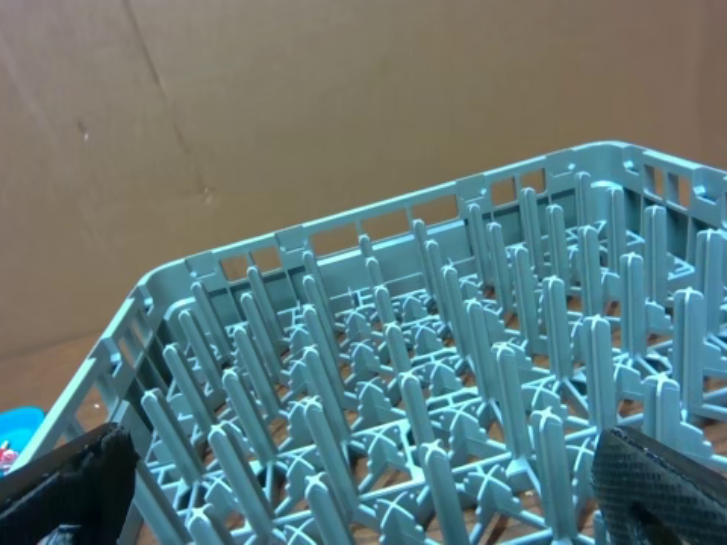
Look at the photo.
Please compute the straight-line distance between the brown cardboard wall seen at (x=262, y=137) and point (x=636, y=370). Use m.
0.437
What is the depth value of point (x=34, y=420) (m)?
0.476
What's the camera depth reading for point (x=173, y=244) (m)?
0.608
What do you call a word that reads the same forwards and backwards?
A word that reads the same in both directions is called a palindrome.
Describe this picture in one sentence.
A pale blue-green plastic rack with rows of upright pegs sits in front of a plain brown surface, with two dark gripper fingers at the lower edges and part of a bright blue object at the left.
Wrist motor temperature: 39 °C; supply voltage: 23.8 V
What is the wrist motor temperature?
39 °C
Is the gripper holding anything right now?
No, the gripper's fingers are open with nothing held between them.
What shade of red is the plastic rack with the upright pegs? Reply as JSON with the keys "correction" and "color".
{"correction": "The rack is not red.", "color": "pale blue-green"}
